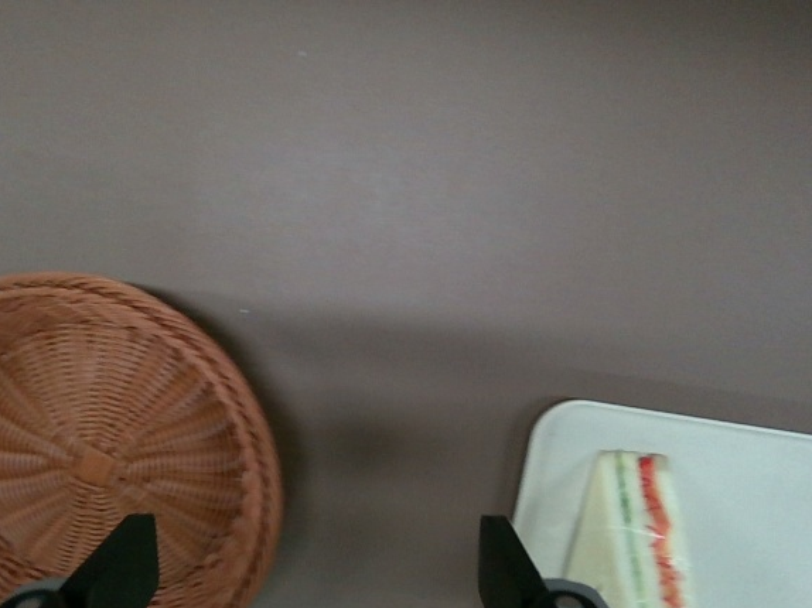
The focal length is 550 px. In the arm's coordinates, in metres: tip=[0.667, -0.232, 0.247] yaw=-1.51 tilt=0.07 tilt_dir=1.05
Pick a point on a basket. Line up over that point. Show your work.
Basket: pixel (74, 406)
Where the gripper would land: (365, 375)
Offset right in the picture ≈ -0.219 m
Offset up in the picture ≈ -0.023 m
Picture right, in the arm's axes = (cos(yaw), sin(yaw)) = (cos(-1.51), sin(-1.51)) = (0.061, -0.998)
Picture up, in the arm's axes = (-sin(yaw), cos(yaw)) = (0.998, 0.061)
Move = offset right × picture right + offset up × picture up = -0.219 × (0.061, -0.998) + (-0.023) × (0.998, 0.061) = (-0.036, 0.217) m
Target = tip + move = (0.667, -0.232) + (-0.036, 0.217) = (0.631, -0.015) m
Distance to move = √((-0.036)² + 0.217²) = 0.220 m
Lined up to begin with (within 0.02 m)? 0.220 ≥ 0.02, so no
